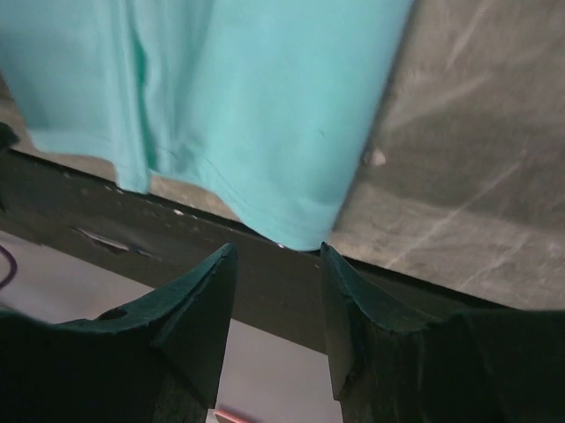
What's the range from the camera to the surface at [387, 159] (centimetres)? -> around 16.1 cm
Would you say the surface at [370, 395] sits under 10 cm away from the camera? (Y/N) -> Y
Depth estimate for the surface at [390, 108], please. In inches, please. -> around 5.7 in
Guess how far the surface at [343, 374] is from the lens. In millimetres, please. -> around 82 mm
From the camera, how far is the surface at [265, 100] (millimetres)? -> around 163 mm
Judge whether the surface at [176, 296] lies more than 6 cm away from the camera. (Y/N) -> Y
